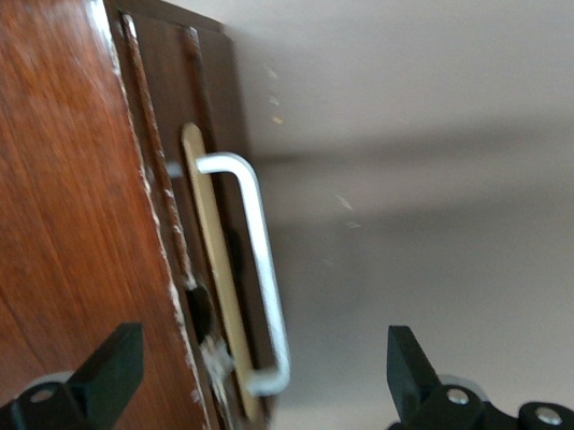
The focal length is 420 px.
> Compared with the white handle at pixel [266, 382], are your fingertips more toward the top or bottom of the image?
The fingertips are closer to the top edge than the white handle at pixel [266, 382].
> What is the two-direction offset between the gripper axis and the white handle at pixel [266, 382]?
The gripper should go 0.7 cm to the left and 8.3 cm down.
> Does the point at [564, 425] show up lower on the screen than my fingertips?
Yes.
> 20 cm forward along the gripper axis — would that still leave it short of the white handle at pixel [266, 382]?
no
